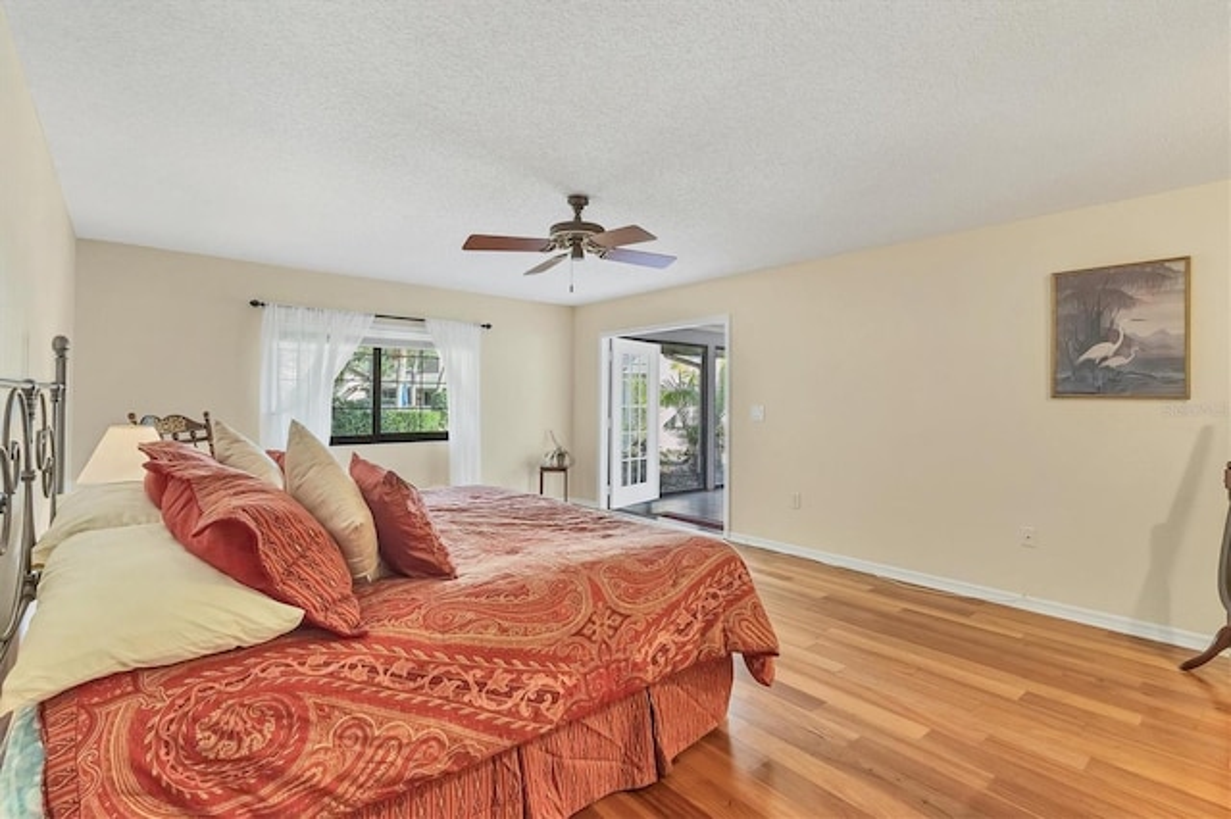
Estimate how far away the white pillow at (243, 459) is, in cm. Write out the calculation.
Endpoints: (212, 436), (284, 482)
Physical size ≈ 31.3 cm
Size in pixels = √((284 - 212)² + (482 - 436)²) = 85 px
Focal length ≈ 570 px
Distance from the camera = focal length × physical size / size in pixels = 570 × 31.3 / 85 = 209.9 cm
